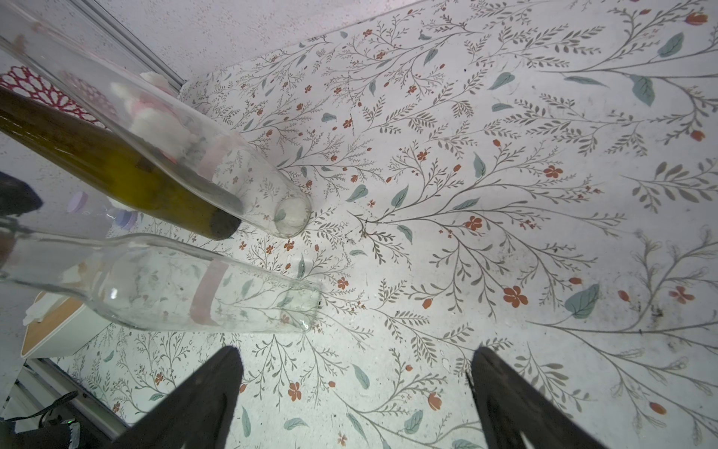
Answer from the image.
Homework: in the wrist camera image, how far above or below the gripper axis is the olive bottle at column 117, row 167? 0.8 centimetres up
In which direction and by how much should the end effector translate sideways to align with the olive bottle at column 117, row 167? 27.9 centimetres left
